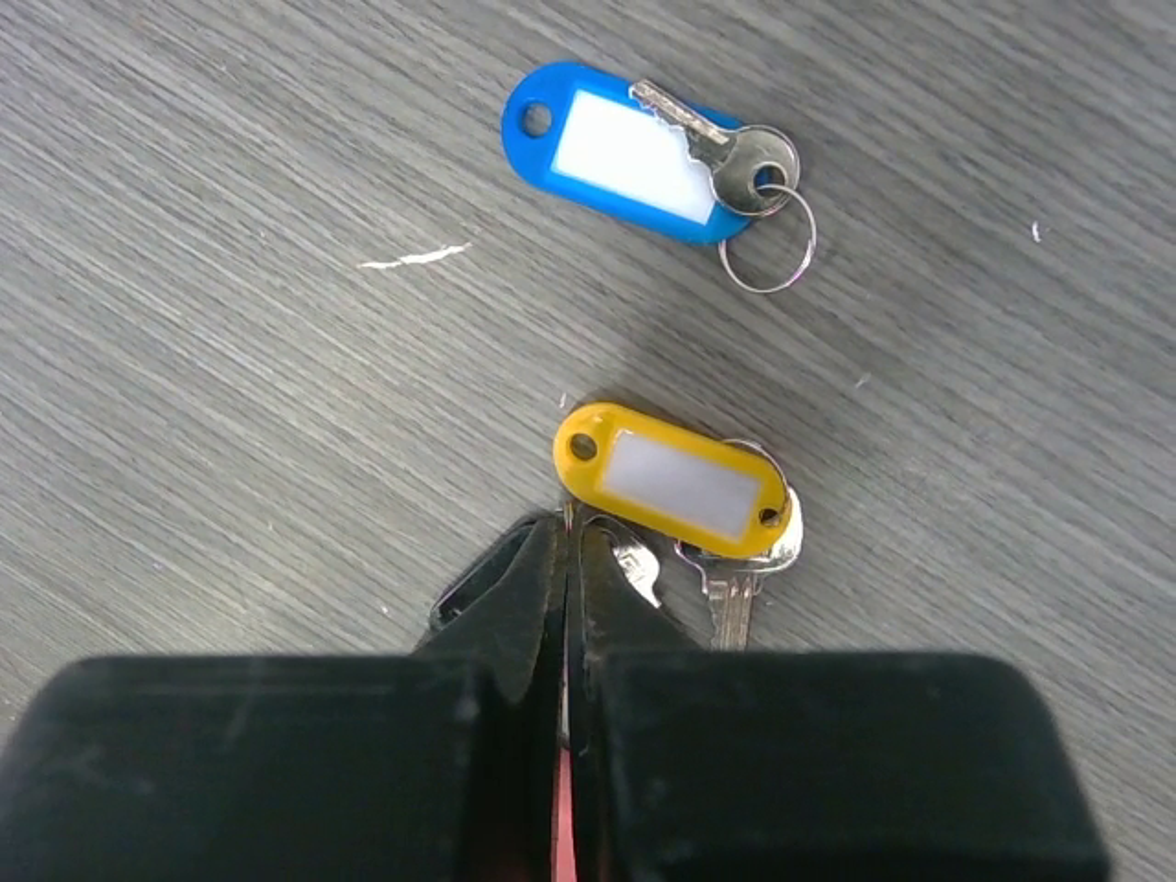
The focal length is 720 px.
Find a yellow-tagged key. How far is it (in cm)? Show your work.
Location: (704, 491)
Endpoints: (556, 441), (787, 521)
Span in pixels = √((787 − 556)² + (521 − 441)²) = 244 px
True span ≈ 4.8 cm
Depth = focal length × true span ÷ span in pixels = 720 × 4.8 ÷ 244 = 14.2 cm
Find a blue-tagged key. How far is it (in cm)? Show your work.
Location: (601, 151)
Endpoints: (505, 105), (712, 183)
Span in pixels = √((712 − 505)² + (183 − 105)²) = 221 px
True span ≈ 3.9 cm
Depth = focal length × true span ÷ span in pixels = 720 × 3.9 ÷ 221 = 12.7 cm
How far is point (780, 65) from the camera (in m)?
0.119
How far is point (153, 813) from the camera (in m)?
0.030
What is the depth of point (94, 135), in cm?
15.5
